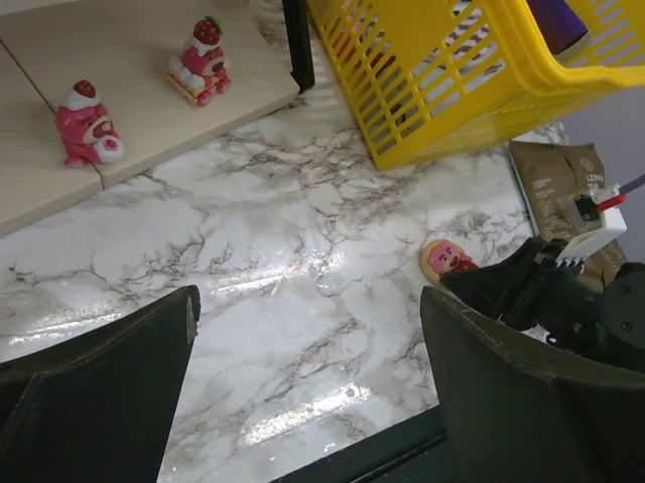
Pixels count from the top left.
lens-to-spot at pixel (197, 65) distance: 13.5 in
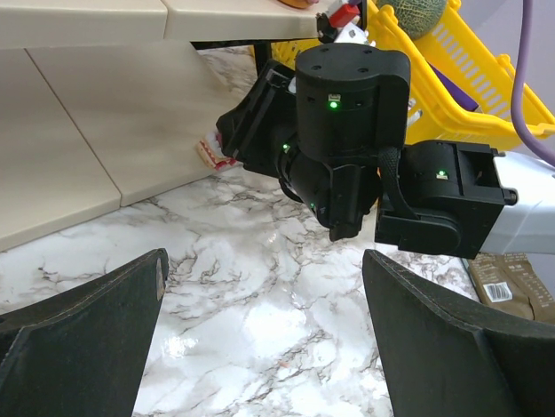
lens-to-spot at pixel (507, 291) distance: 23.9 in
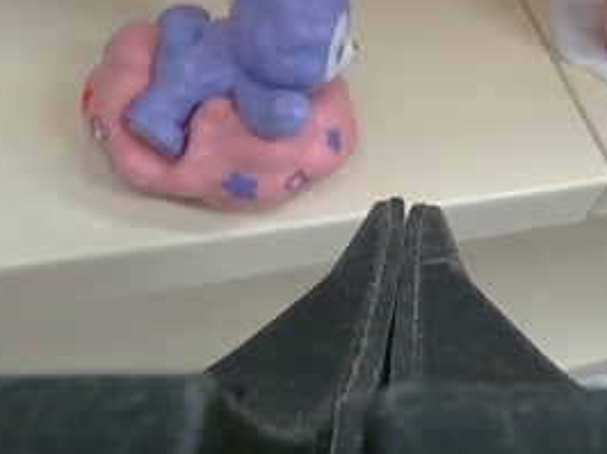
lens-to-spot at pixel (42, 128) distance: 8.6 in
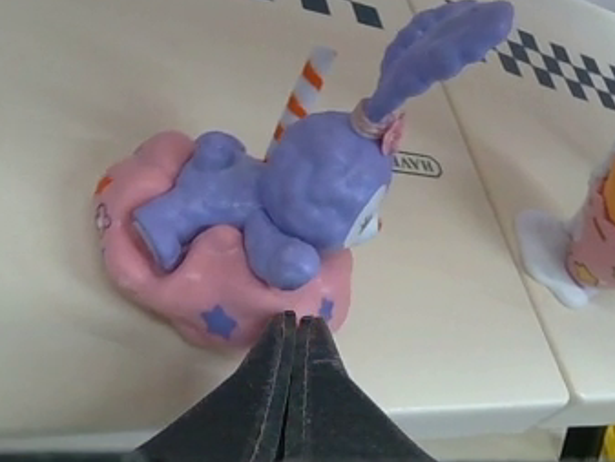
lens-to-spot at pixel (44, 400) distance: 5.4 in
